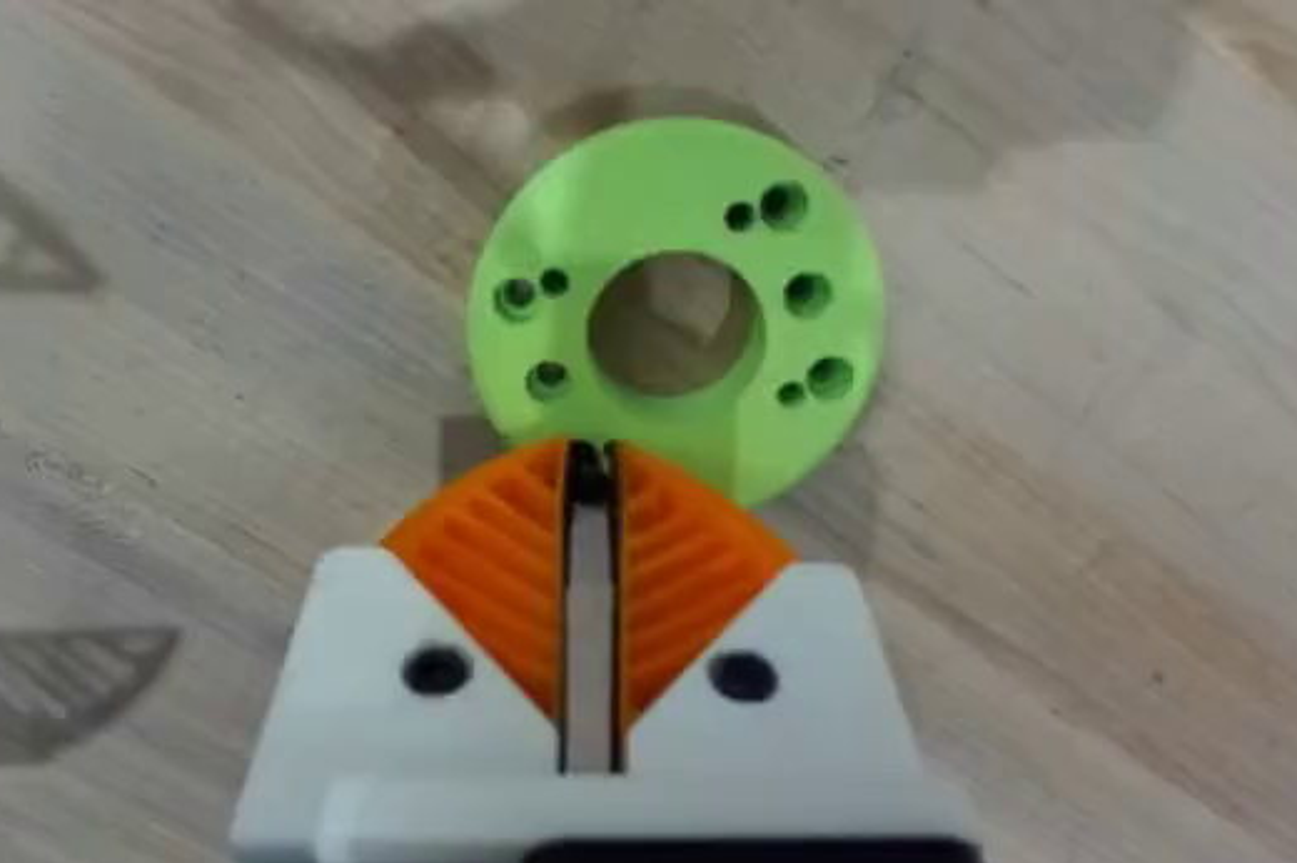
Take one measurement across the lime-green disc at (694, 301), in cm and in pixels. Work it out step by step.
Actual span: about 8.8 cm
Opposite edges: (487, 245), (882, 353)
Span in the image = sqrt((882 - 487)^2 + (353 - 245)^2) = 409 px
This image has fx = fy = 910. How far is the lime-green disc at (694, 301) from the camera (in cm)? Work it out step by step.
Depth = focal length * actual span / span in the image = 910 * 8.8 / 409 = 19.6 cm
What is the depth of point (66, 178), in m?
0.204
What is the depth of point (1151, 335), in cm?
21.5
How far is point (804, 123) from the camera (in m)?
0.199
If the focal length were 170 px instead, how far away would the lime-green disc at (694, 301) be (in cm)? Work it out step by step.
Depth = focal length * actual span / span in the image = 170 * 8.8 / 409 = 3.7 cm
